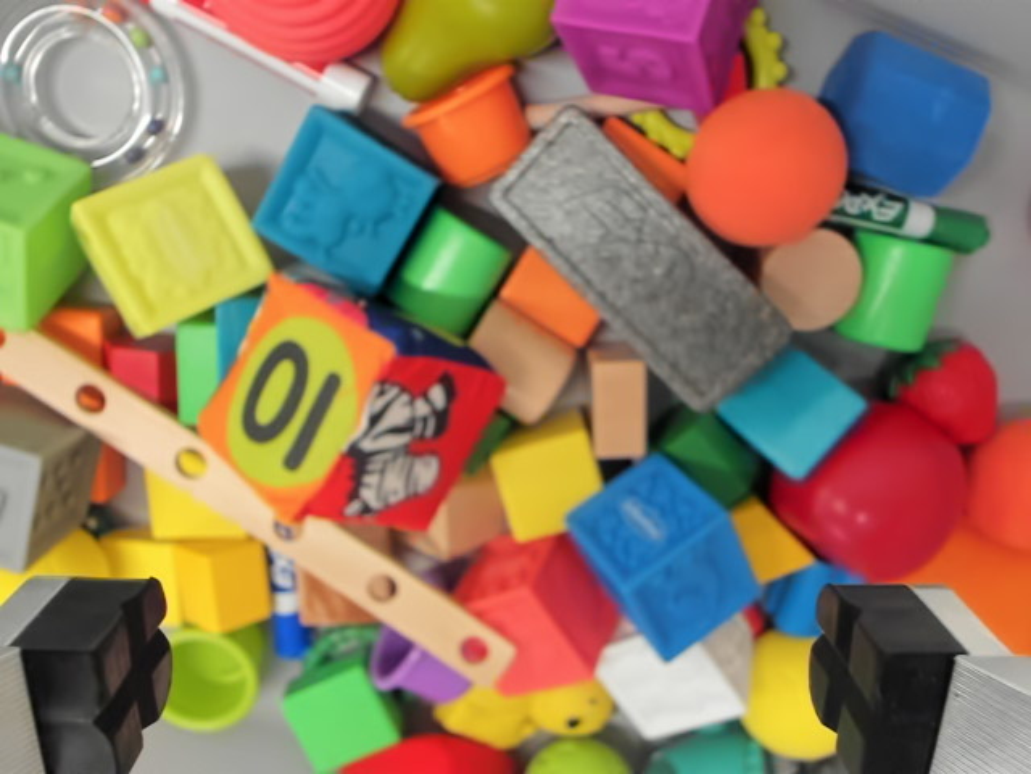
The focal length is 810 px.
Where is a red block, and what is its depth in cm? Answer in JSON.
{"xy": [535, 589], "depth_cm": 35.4}
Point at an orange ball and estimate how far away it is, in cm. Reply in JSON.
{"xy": [767, 162], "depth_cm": 30.3}
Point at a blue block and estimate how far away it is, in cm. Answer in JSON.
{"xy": [910, 108], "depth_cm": 32.0}
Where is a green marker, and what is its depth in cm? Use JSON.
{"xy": [867, 208], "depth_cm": 36.4}
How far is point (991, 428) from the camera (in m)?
0.373
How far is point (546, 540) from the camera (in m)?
0.380
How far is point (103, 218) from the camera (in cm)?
31.1
